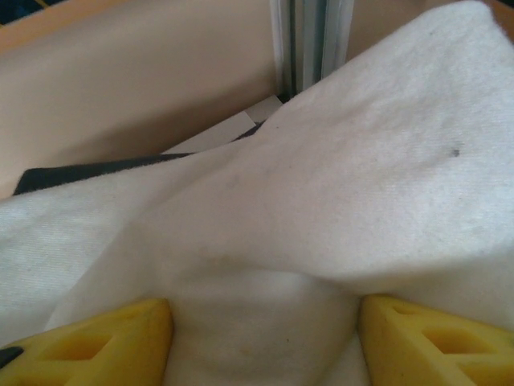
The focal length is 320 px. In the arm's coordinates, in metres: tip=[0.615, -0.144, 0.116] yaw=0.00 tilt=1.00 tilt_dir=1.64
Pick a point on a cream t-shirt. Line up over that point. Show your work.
Cream t-shirt: at (321, 185)
Where the gripper would land: (263, 313)
Gap right in the image: about 0.019 m
Gap up in the image: about 0.030 m
Image right, in the arm's axes = (cos(yaw), sin(yaw)) = (cos(0.00), sin(0.00)) = (1.000, 0.000)
Image up, in the arm's axes = (-sin(yaw), cos(yaw)) = (0.000, 1.000)
Move = gap right * image right + gap up * image up = 0.019 * (1.000, 0.000) + 0.030 * (0.000, 1.000) = (0.019, 0.030) m
New position = tip + move = (0.615, -0.144) + (0.019, 0.030) = (0.634, -0.114) m
Length of the move = sqrt(0.019^2 + 0.030^2) = 0.036 m
Already lined up (within 0.02 m)? 0.036 >= 0.02, so no
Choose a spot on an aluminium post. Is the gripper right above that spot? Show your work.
Aluminium post: at (309, 41)
Where the gripper would land: (263, 313)
Gap right in the image: about 0.033 m
Gap up in the image: about 0.193 m
Image right, in the arm's axes = (cos(yaw), sin(yaw)) = (cos(0.00), sin(0.00)) = (1.000, 0.000)
Image up, in the arm's axes = (-sin(yaw), cos(yaw)) = (0.000, 1.000)
Move = gap right * image right + gap up * image up = 0.033 * (1.000, 0.000) + 0.193 * (0.000, 1.000) = (0.033, 0.193) m
New position = tip + move = (0.615, -0.144) + (0.033, 0.193) = (0.648, 0.049) m
Length of the move = sqrt(0.033^2 + 0.193^2) = 0.196 m
Lined up (within 0.02 m)? 0.196 >= 0.02, so no
